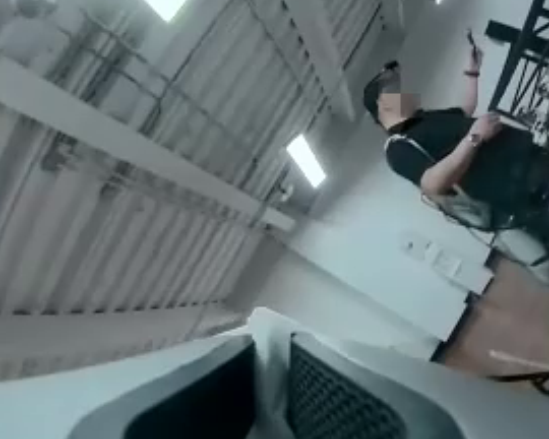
Q: Please report the distance between the lens and pixel (135,316).
A: Approx. 9.3 feet.
Q: For this image, determine the depth of pixel (245,17).
A: Approx. 6.9 feet.
Q: Pixel (397,53) is how far from the camera?
A: Approx. 13.1 feet.
Q: How far away does pixel (289,202) sit from the point where this was shot?
A: Approx. 14.6 feet.
Q: In terms of depth, which comes first from the camera: pixel (192,322) or pixel (133,159)?
A: Pixel (133,159).
Q: At what distance from the camera does pixel (27,348) appear?
A: Approx. 5.4 feet.
